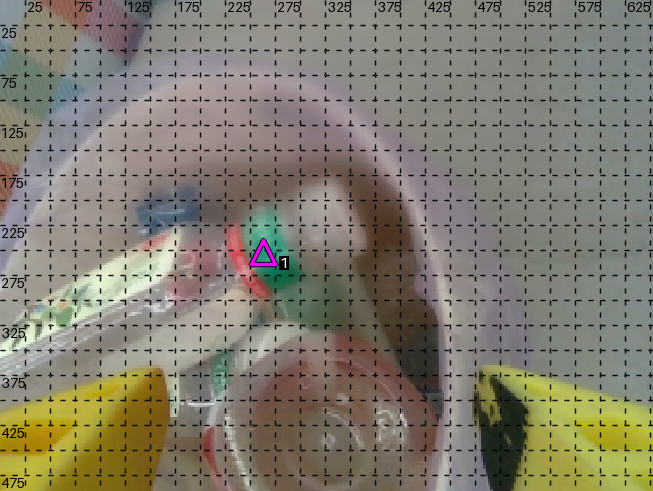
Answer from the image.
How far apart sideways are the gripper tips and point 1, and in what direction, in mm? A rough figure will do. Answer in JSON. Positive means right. {"right_mm": -24}
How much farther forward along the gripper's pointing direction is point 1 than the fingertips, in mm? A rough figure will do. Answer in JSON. {"result_mm": 107}
